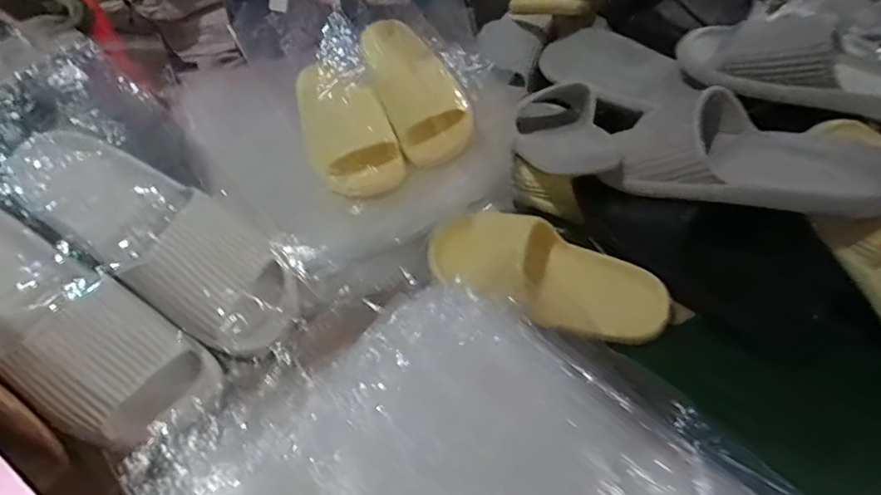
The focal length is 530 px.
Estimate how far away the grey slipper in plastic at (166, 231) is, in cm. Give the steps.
Edges: (31, 136), (285, 331)
True span ≈ 29.1 cm
Span in the image = √((285 - 31)² + (331 - 136)²) = 320 px
Depth = focal length × true span / span in the image = 530 × 29.1 / 320 = 48.2 cm
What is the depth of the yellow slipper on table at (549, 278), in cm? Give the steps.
Edges: (435, 230), (664, 330)
True span ≈ 24.4 cm
Span in the image = √((664 - 435)² + (330 - 230)²) = 250 px
Depth = focal length × true span / span in the image = 530 × 24.4 / 250 = 51.7 cm
